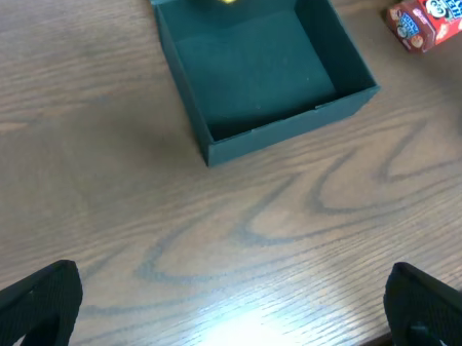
Operator: What's the approach distance from the fingertips to the dark teal-black square cardboard container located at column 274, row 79?
Robot: 0.378 m
Operator: Gripper needs to go left or right to reach the dark teal-black square cardboard container?
Robot: right
